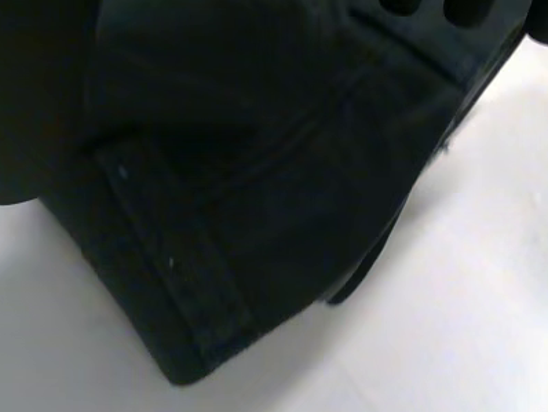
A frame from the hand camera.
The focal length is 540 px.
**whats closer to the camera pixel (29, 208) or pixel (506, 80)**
Going with pixel (29, 208).

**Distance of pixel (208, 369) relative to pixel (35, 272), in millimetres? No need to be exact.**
Looks like 46mm.

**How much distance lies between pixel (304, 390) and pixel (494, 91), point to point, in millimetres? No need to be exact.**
Roughly 258mm in a straight line.

